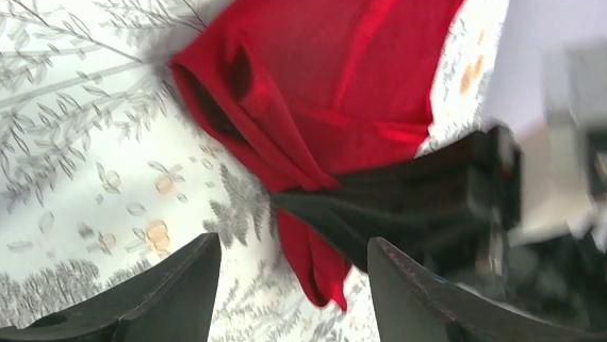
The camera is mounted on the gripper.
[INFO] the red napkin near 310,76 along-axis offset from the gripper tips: 14.2 cm
